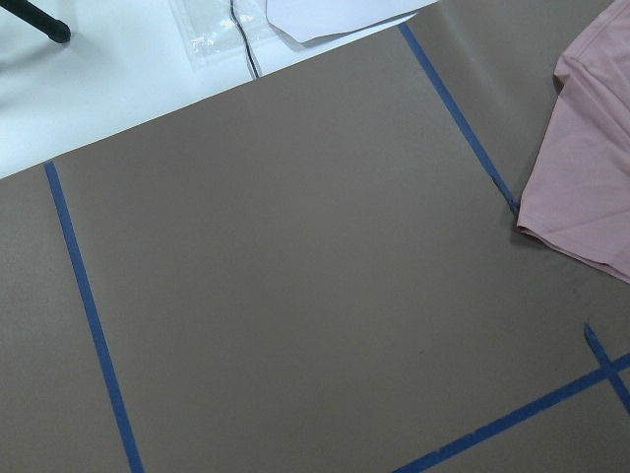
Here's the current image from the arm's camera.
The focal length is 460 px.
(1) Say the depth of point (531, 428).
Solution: roughly 38.5 cm
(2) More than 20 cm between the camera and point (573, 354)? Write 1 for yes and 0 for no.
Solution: 1
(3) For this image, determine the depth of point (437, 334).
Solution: roughly 40.9 cm
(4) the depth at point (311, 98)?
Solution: roughly 48.1 cm
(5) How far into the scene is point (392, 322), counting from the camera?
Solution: roughly 41.3 cm
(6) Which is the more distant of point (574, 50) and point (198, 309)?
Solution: point (574, 50)
